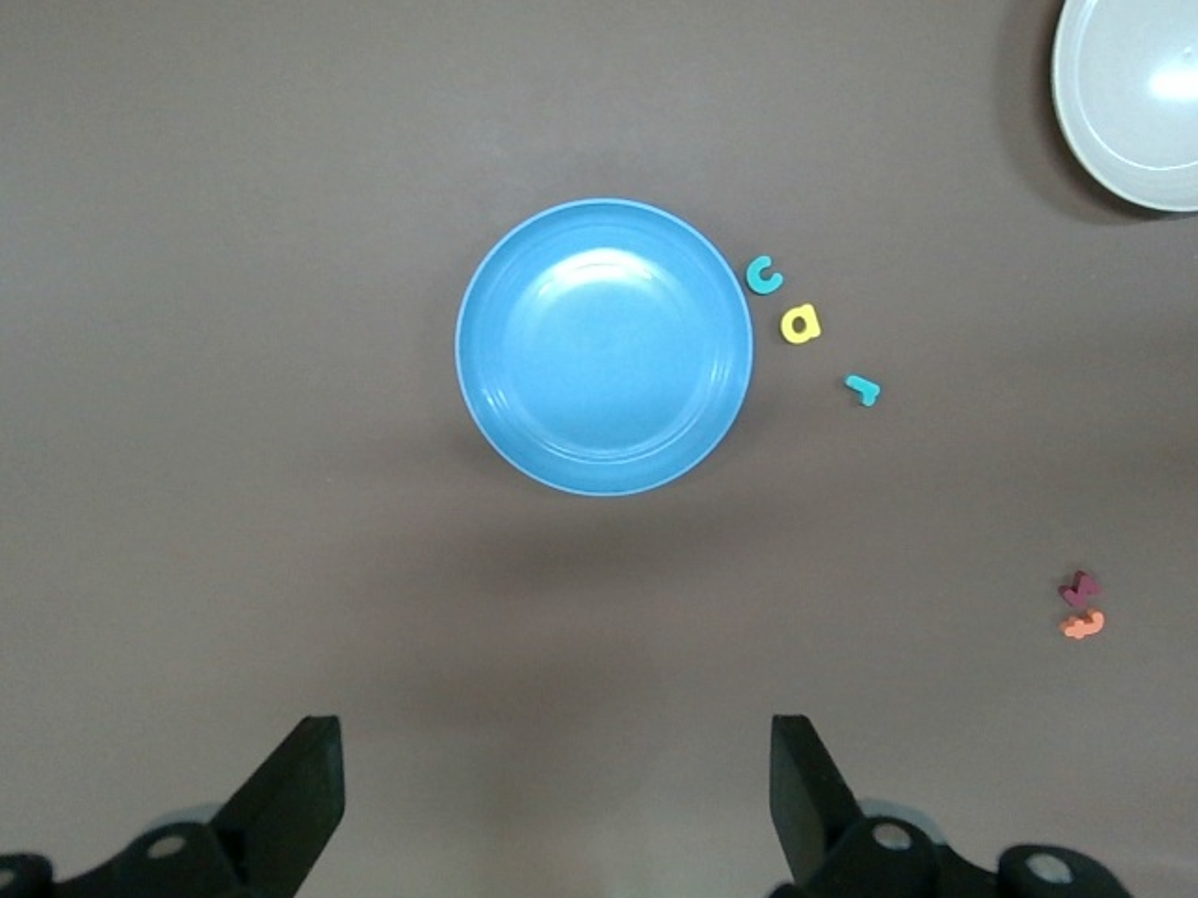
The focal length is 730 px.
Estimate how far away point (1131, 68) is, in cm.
47.2
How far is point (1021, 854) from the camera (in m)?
0.10
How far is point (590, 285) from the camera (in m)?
0.49
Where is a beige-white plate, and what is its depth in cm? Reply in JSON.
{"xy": [1142, 94], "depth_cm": 47.6}
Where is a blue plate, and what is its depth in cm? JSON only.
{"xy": [603, 347], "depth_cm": 50.1}
